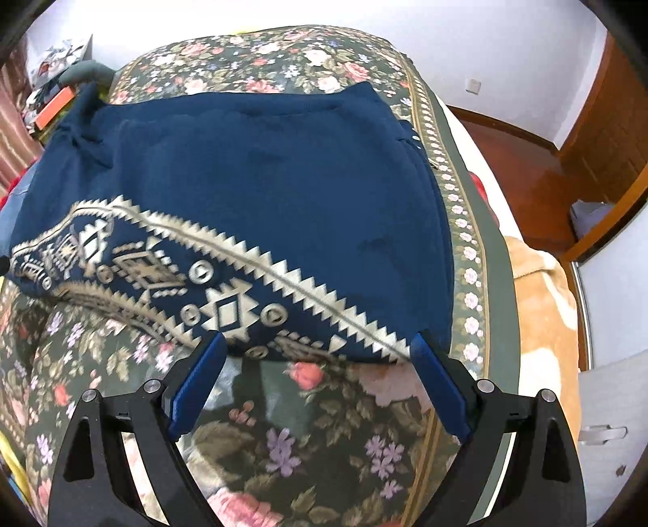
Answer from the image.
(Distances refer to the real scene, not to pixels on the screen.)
* **point column 328, row 321 to point column 345, row 399 dist:** 0.058 metres.
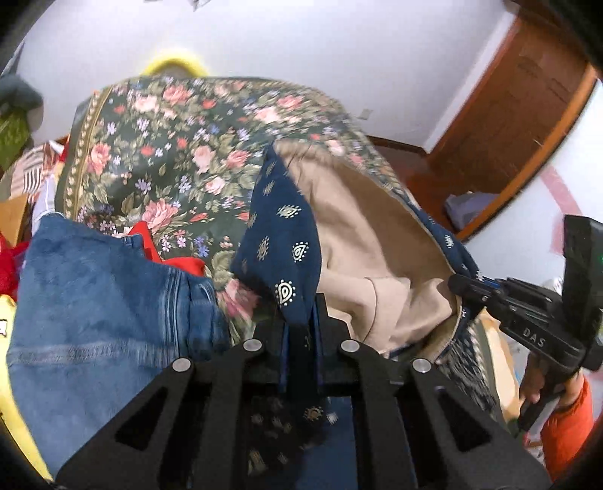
* **point column 474, row 99 to point column 294, row 123 dist:** 1.887 metres.
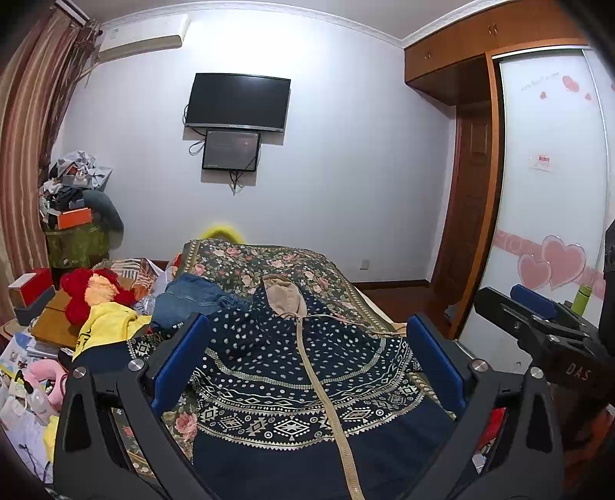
* **point column 447, row 82 to point column 401, row 102 dist:** 0.505 metres.
